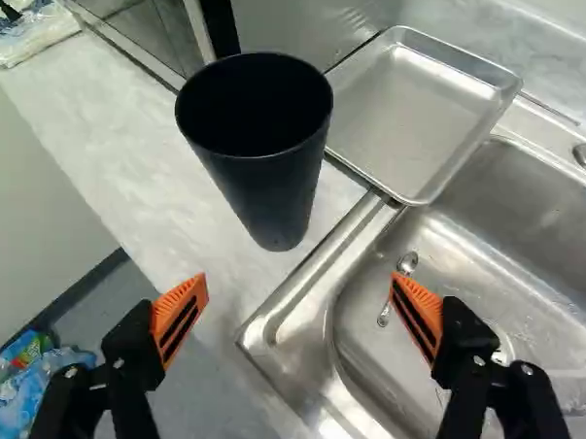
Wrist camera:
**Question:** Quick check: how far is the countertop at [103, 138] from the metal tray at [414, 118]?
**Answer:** distance from the countertop at [103, 138] to the metal tray at [414, 118] is roughly 18.9 inches

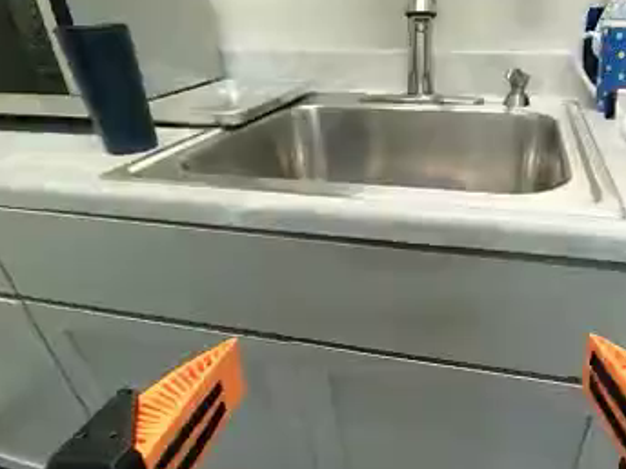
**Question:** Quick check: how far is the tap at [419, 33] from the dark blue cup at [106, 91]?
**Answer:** distance from the tap at [419, 33] to the dark blue cup at [106, 91] is roughly 20.4 inches

